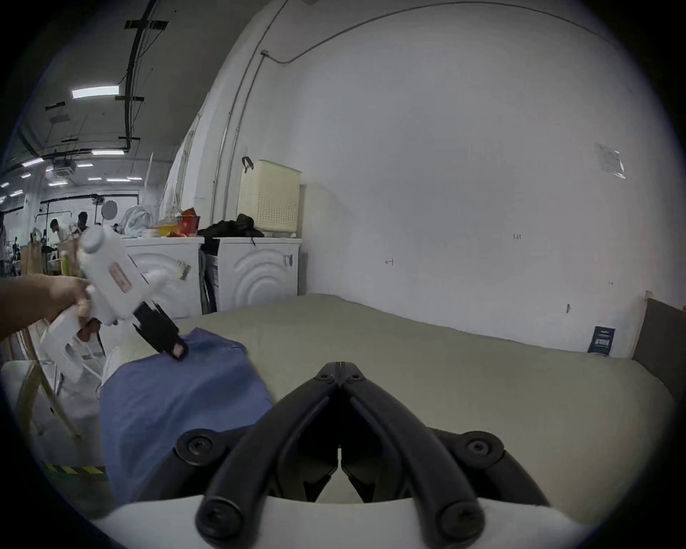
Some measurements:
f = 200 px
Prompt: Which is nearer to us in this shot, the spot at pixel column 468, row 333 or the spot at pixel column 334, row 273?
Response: The spot at pixel column 468, row 333.

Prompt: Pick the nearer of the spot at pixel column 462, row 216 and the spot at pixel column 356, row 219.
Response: The spot at pixel column 462, row 216.

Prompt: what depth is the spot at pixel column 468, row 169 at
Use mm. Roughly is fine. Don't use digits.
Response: Seven hundred seventy-one millimetres.

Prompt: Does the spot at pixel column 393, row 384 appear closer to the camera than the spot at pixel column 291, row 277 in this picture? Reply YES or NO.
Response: YES.

